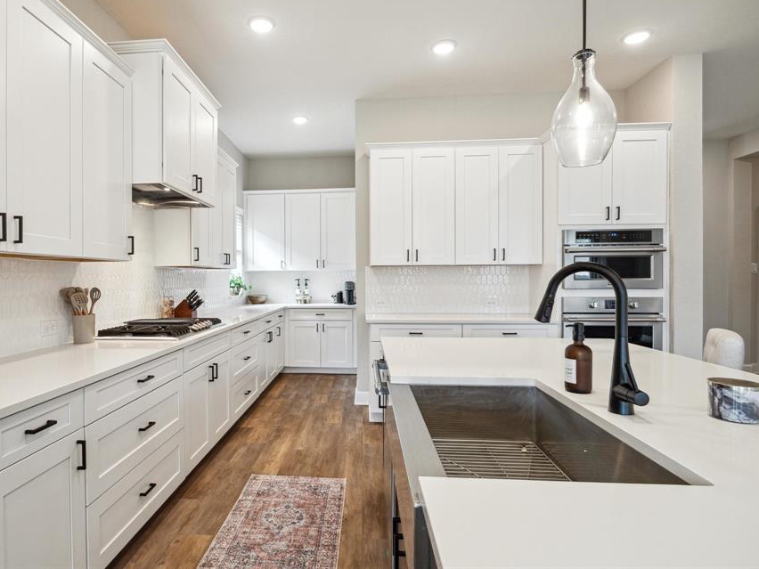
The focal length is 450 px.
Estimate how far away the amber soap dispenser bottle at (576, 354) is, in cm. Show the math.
Opposite edges: (578, 322), (578, 393)
Real size ≈ 20.9 cm
Size in pixels = 393 - 322 = 71 px
Depth = focal length * real size / size in pixels = 450 * 20.9 / 71 = 132.5 cm
